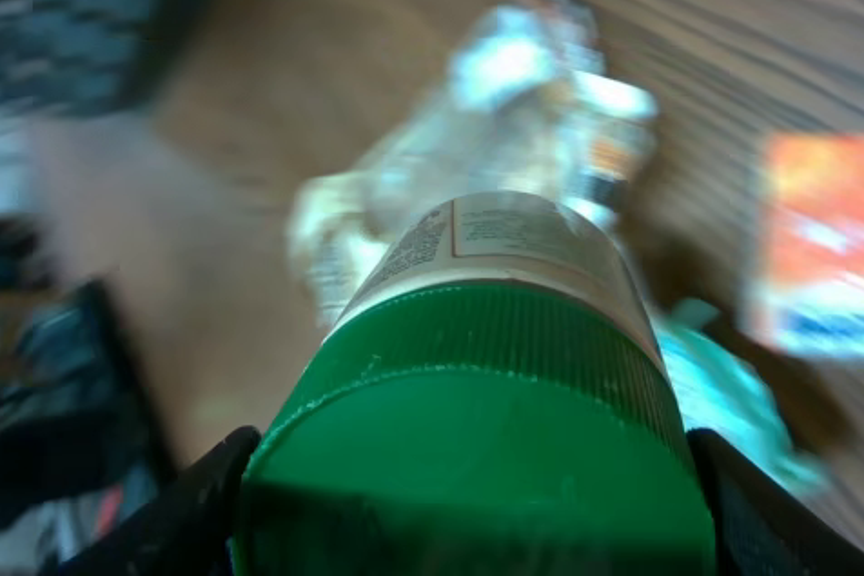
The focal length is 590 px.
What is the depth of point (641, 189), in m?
0.261
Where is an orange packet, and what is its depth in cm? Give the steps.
Location: (837, 306)
Edges: (832, 357), (859, 135)
Size in the image = √((859 − 832)² + (357 − 135)²) = 224 px
Physical size ≈ 7.4 cm
Depth = focal length × physical size / size in the image = 590 × 7.4 / 224 = 19.5 cm
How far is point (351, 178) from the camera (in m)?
0.338
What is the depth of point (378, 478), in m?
0.071
